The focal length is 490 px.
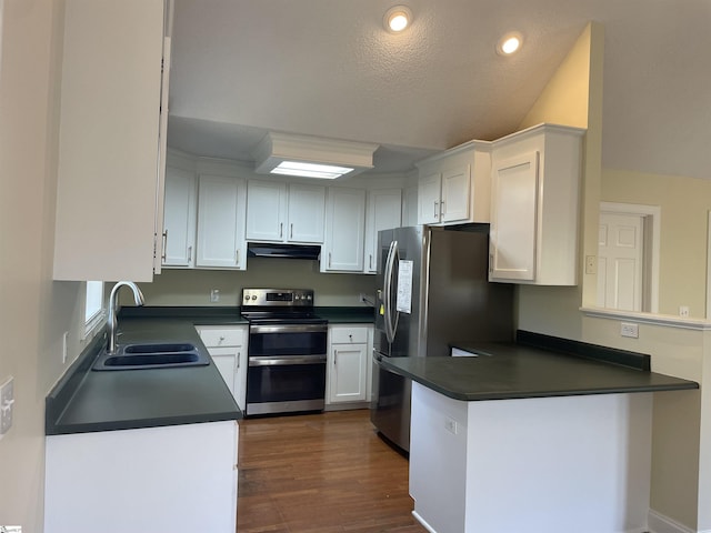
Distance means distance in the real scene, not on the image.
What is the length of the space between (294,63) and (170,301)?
8.48ft

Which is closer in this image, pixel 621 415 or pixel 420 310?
pixel 621 415

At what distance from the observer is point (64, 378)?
1.79 meters

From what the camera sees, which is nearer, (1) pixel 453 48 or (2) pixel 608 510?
(2) pixel 608 510

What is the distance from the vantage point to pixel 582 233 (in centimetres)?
302

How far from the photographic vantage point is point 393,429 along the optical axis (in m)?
3.67

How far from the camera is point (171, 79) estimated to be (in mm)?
2994

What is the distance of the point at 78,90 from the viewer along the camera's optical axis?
1.58 metres

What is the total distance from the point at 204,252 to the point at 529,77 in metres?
2.93

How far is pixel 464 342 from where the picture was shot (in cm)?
343

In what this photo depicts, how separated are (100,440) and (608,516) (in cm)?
234

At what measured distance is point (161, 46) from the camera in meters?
1.65

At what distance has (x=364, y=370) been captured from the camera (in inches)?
183

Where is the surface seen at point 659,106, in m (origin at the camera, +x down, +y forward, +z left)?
(-1.18, 3.59, -2.23)

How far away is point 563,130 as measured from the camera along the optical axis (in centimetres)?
300

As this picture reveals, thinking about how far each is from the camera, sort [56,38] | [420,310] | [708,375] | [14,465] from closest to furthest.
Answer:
[14,465]
[56,38]
[708,375]
[420,310]

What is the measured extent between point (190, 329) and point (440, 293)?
1.85 meters

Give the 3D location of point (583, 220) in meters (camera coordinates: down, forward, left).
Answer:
(-0.28, 3.02, -1.41)

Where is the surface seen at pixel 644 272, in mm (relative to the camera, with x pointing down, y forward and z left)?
(52, 4195, -2476)

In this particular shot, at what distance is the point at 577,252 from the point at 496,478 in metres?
1.52

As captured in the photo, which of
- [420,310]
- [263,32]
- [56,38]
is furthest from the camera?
[420,310]

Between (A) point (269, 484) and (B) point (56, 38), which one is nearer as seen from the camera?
(B) point (56, 38)

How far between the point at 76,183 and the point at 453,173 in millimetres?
2703
